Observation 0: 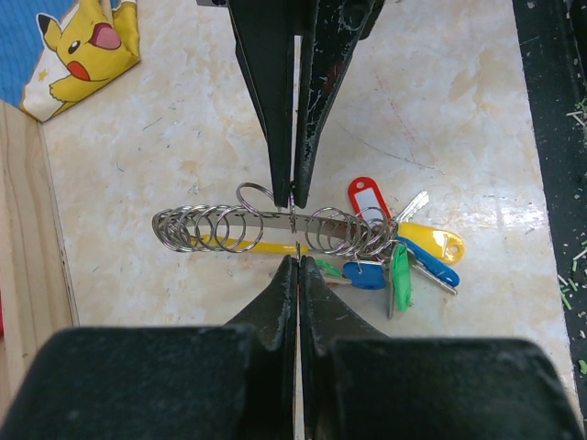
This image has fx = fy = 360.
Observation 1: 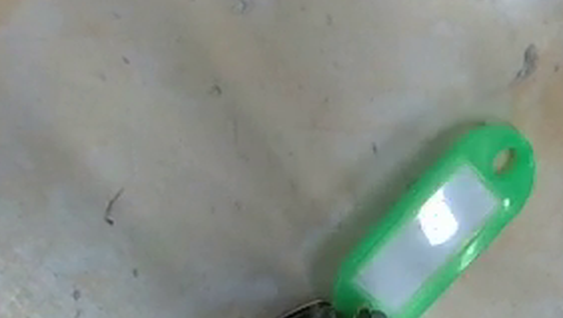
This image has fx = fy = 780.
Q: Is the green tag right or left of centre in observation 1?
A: right
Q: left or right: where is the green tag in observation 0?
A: right
